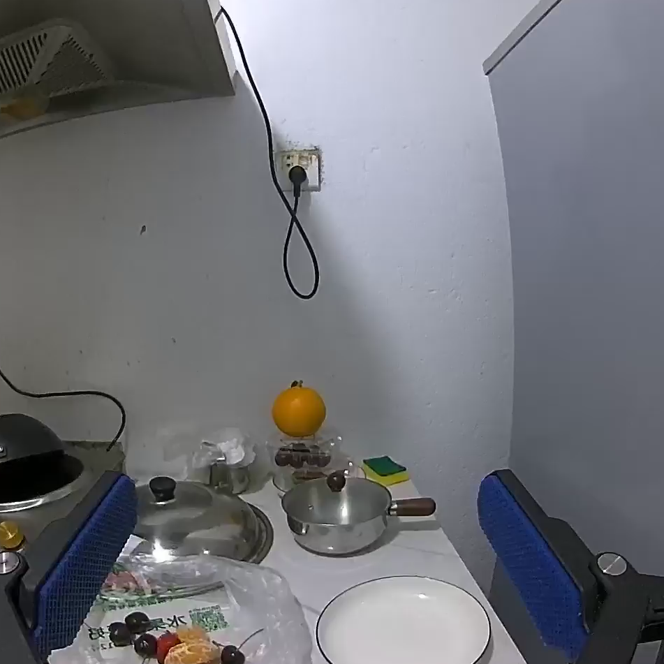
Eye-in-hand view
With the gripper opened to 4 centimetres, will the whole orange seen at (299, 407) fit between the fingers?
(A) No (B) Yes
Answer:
(A)
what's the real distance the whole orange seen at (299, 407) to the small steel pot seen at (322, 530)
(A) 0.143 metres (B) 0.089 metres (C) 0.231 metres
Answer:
(C)
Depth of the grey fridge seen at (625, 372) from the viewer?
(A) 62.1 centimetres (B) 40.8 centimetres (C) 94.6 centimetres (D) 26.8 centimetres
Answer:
(B)
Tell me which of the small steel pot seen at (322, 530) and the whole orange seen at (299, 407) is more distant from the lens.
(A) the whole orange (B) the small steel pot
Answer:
(A)
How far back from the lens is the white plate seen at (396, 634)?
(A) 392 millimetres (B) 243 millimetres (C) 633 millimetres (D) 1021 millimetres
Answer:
(A)
